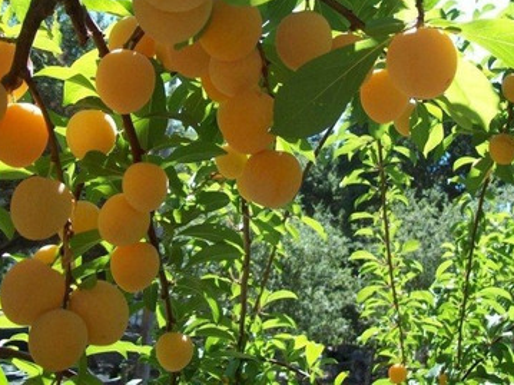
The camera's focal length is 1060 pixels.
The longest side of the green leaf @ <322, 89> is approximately 50 mm.
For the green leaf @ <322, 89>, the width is 23 mm.
